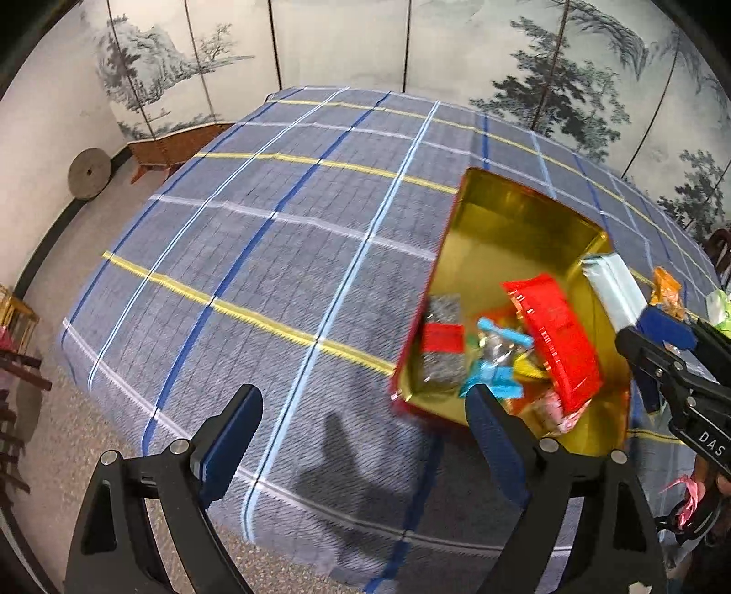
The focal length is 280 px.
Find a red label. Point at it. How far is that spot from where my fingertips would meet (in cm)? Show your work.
Where the fingertips would meet: pixel (363, 383), depth: about 13.1 cm
Red label: pixel (441, 338), depth: about 16.4 cm
Forward = object depth - fingertip depth = 16.4 - 13.1 = 3.3 cm
Right of the fingertips: about 4.6 cm
Down from the fingertips: about -1.8 cm
Straight-line distance = sqrt(forward^2 + right^2 + down^2) = sqrt(3.3^2 + 4.6^2 + (-1.8)^2) = 5.9 cm
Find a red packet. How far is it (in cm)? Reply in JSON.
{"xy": [557, 338], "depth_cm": 16.1}
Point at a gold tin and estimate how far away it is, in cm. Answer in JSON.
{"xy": [511, 238], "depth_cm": 25.7}
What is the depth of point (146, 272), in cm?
23.5
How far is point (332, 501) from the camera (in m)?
0.15
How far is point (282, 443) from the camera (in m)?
0.17
